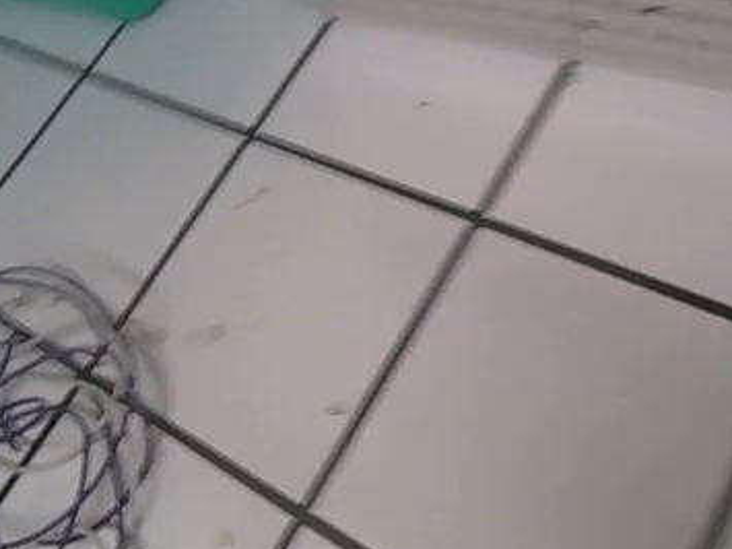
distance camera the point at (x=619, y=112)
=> 0.243 m
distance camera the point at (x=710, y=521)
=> 0.182 m
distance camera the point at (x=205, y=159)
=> 0.307 m
